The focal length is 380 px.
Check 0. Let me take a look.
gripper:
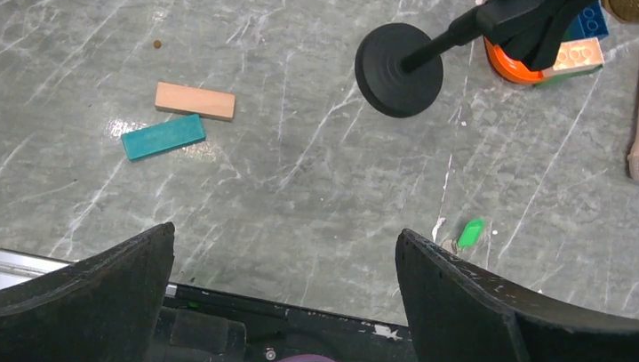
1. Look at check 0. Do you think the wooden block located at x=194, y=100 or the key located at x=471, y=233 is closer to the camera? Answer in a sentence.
I'd say the wooden block.
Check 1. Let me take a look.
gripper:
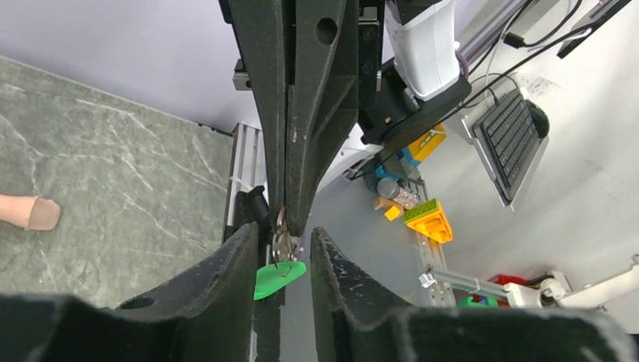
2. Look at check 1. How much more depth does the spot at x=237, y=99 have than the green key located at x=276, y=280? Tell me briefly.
Estimated 669 millimetres.
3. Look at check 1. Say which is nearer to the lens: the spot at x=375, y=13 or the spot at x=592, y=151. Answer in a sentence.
It's the spot at x=375, y=13.
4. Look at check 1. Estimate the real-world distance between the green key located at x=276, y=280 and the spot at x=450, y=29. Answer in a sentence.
I get 302 millimetres.
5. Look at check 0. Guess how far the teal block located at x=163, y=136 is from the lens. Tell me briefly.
Approximately 364 millimetres.
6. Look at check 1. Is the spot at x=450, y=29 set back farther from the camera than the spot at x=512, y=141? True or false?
False.
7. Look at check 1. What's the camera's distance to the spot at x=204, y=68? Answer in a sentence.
That's 758 millimetres.
